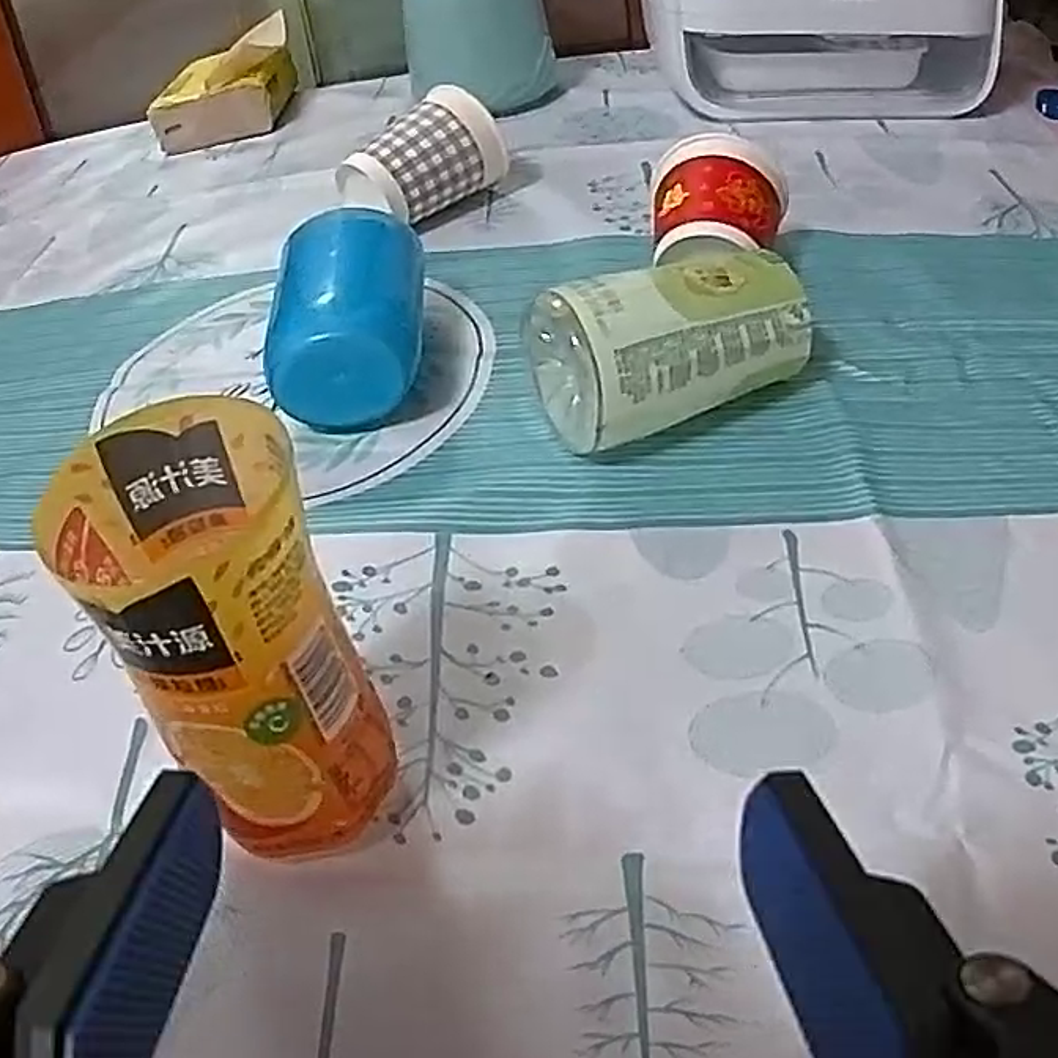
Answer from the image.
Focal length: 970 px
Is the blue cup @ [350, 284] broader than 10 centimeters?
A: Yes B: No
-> B: No
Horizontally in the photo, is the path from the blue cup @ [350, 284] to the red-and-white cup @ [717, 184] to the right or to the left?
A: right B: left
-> A: right
